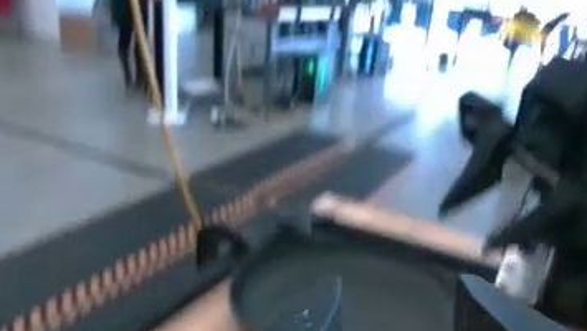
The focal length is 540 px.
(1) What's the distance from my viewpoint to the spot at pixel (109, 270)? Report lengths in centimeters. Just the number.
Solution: 218.0
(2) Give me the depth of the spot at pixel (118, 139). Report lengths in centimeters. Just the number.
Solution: 372.8
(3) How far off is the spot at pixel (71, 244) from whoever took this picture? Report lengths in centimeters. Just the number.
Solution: 236.8
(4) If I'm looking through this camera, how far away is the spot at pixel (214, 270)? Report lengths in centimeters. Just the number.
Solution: 60.8
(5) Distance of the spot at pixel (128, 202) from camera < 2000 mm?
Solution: no
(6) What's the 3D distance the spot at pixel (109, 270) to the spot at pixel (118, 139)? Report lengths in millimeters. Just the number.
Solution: 1709
